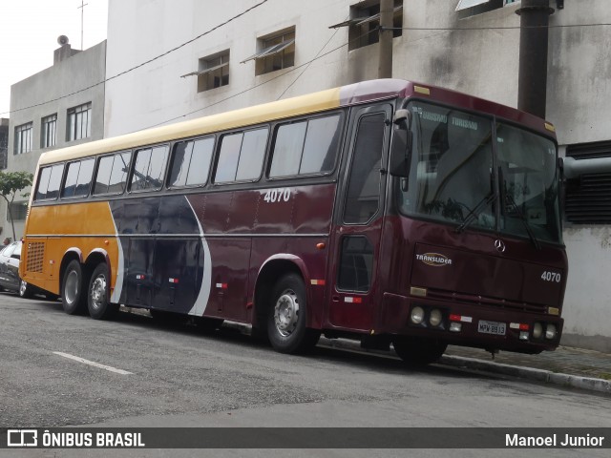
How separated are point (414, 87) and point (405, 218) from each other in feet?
5.16

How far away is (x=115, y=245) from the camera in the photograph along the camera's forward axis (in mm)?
16672

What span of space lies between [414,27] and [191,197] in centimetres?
780

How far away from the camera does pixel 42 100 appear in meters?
41.8

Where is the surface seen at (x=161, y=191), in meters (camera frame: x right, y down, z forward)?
(-2.42, -0.63, 15.34)

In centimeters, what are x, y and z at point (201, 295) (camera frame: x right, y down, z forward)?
(-159, 102, 1397)

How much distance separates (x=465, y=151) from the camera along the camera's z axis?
10.8 m

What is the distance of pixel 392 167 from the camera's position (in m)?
10.1

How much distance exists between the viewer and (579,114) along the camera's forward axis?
15703 millimetres

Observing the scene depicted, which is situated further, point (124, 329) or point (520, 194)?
point (124, 329)

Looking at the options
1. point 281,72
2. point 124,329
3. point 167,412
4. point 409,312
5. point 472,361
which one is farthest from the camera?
point 281,72

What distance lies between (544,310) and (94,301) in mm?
9161

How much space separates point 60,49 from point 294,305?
3397cm

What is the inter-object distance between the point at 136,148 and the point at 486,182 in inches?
306

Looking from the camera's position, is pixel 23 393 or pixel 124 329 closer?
pixel 23 393

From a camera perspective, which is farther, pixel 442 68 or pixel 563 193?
pixel 442 68

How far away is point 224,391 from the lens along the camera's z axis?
816cm

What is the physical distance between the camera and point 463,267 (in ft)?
35.0

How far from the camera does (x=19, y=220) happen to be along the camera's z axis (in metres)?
43.9

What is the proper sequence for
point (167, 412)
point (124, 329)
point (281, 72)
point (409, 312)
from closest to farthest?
point (167, 412) → point (409, 312) → point (124, 329) → point (281, 72)

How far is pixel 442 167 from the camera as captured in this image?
34.8 ft

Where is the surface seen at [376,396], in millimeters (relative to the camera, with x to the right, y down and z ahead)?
(653, 1537, 8367)

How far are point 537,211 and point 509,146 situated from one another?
0.89 m
